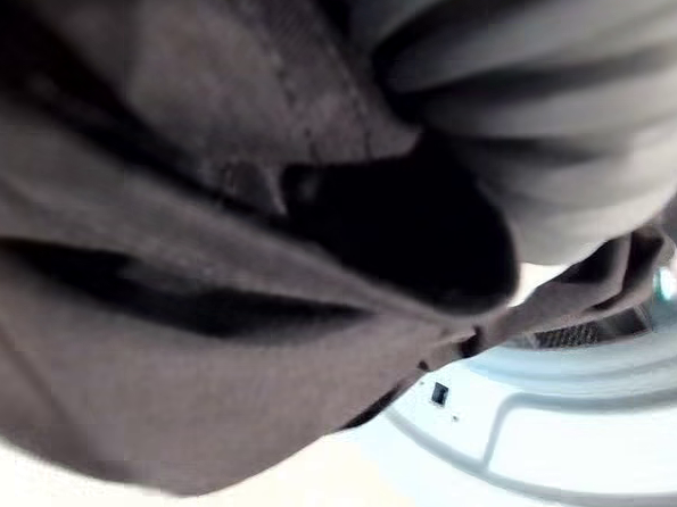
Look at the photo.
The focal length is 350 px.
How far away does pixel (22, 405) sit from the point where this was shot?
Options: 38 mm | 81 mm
81 mm

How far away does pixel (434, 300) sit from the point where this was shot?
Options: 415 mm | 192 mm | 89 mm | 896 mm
89 mm

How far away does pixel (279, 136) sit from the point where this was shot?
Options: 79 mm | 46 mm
79 mm

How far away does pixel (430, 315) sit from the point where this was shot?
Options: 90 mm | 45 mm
90 mm

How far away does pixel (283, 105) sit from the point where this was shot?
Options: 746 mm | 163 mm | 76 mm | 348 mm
76 mm

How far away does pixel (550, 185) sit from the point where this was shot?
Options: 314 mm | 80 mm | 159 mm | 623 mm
80 mm

